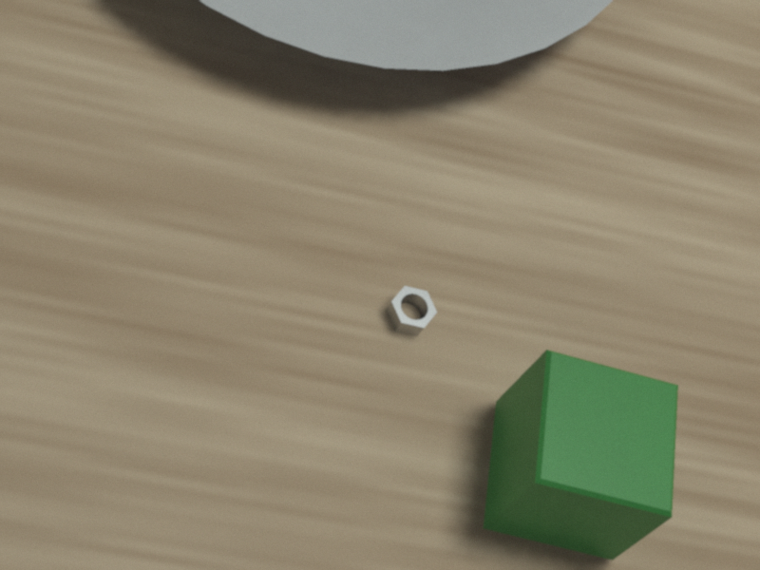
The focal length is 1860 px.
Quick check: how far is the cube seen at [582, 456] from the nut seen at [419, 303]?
2.4 inches.
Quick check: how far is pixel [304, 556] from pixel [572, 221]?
4.5 inches.
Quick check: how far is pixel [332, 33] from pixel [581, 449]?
4.6 inches.
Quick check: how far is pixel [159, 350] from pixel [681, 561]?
5.1 inches.
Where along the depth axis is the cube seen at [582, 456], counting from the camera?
15.4 inches.
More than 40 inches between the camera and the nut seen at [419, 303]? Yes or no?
No.
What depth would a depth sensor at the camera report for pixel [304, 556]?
15.6 inches.
